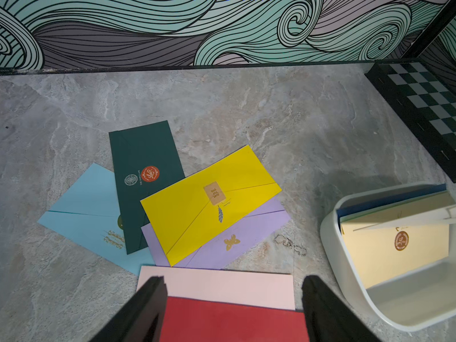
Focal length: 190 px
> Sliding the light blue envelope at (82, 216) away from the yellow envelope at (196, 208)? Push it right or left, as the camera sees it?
left
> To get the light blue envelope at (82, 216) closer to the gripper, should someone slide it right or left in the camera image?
right
